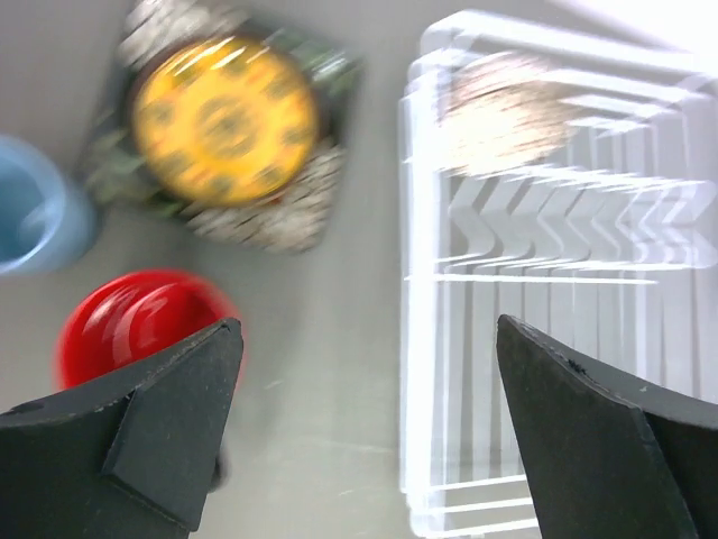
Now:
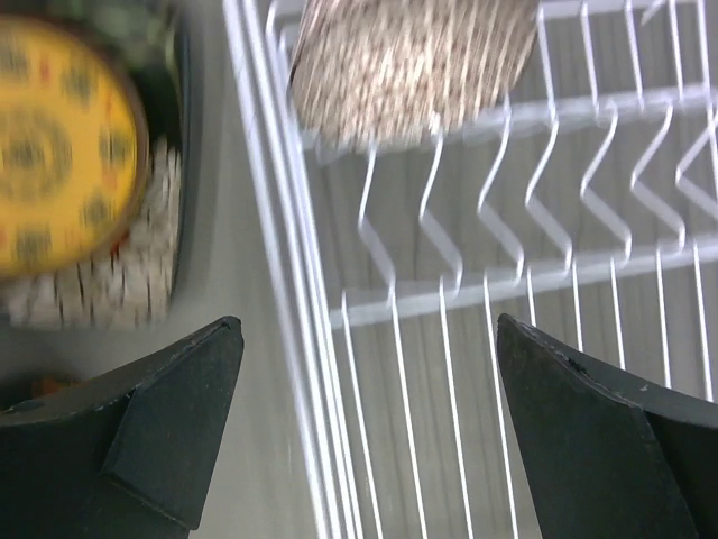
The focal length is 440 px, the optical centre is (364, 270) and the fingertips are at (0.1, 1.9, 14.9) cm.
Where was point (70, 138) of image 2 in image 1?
[261, 124]
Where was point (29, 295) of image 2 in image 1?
[213, 218]
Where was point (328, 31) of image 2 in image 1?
[466, 103]
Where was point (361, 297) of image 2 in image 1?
[456, 263]
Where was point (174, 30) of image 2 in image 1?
[353, 76]
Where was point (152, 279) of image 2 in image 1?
[305, 224]
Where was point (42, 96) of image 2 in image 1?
[250, 93]
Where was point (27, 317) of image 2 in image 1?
[208, 232]
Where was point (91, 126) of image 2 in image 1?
[278, 119]
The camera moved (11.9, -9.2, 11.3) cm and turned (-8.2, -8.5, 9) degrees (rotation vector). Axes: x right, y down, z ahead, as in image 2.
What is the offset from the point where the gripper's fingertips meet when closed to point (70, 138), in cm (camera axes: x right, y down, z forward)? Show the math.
Same point in image 1: (261, 124)
Lens distortion: small
Corrected for the turn = (261, 124) rotated by (8.2, 8.5, -9) degrees = (297, 69)
Shift in x = 297 − 70 = 227 px
Pixels from centre = 297 − 364 = -67 px
Depth = (focal length × move right − pixels from centre × move ahead) ÷ shift = (440 × 11.9 − (-67) × 11.3) ÷ 227 = (5236 − (-757.1)) ÷ 227 = 5993.1 ÷ 227 = 26.4 cm
Right of the camera ≈ -18.0 cm
Down from the camera ≈ -8.0 cm
Offset = (right, down, depth) − fingertips = (-18.0, -8.0, 26.4) − (0.1, 1.9, 14.9) = (-18.1, -9.9, 11.5) cm
If I closed now, would that point be between the fingertips? no
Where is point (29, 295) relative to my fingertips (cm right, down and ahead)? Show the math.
Same point in image 1: (213, 218)
Lens distortion: small
Corrected for the turn = (213, 218) rotated by (8.2, 8.5, -9) degrees = (269, 175)
Shift in x = 269 − 29 = 240 px
Pixels from centre = 269 − 364 = -95 px
Depth = (focal length × move right − pixels from centre × move ahead) ÷ shift = (440 × 11.9 − (-95) × 11.3) ÷ 240 = (5236 − (-1073.5)) ÷ 240 = 6309.5 ÷ 240 = 26.3 cm
Right of the camera ≈ -20.3 cm
Down from the camera ≈ 1.6 cm
Offset = (right, down, depth) − fingertips = (-20.3, 1.6, 26.3) − (0.1, 1.9, 14.9) = (-20.4, -0.3, 11.4) cm
If I closed now, would that point be between the fingertips? no
